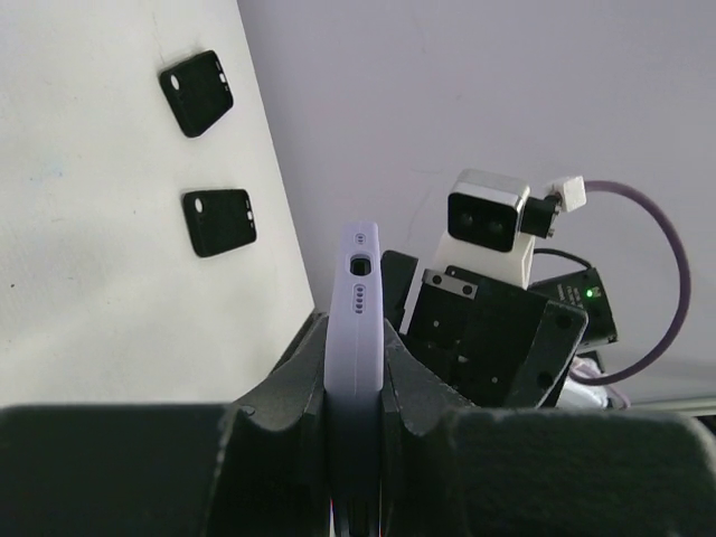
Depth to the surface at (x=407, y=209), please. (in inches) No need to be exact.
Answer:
32 inches.
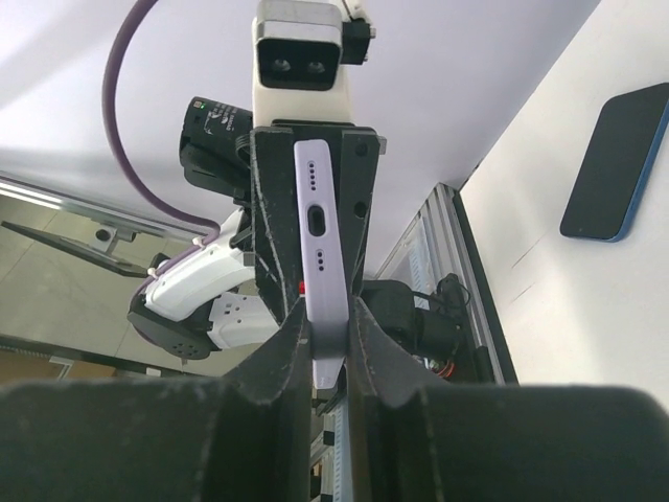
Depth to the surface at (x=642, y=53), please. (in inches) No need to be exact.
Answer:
15 inches.
